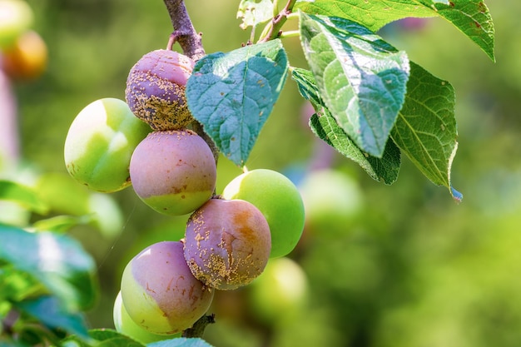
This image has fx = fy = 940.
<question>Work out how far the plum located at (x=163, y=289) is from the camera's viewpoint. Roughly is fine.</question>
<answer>~404 millimetres</answer>
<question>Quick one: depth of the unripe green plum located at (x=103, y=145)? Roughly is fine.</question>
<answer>~427 millimetres</answer>
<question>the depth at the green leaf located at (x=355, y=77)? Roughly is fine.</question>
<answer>~372 millimetres</answer>
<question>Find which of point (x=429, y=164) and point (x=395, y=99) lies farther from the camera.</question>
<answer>point (x=429, y=164)</answer>
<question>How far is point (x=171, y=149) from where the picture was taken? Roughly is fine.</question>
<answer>~402 millimetres</answer>
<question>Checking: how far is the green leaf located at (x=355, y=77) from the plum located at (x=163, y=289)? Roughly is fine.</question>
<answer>~123 millimetres</answer>
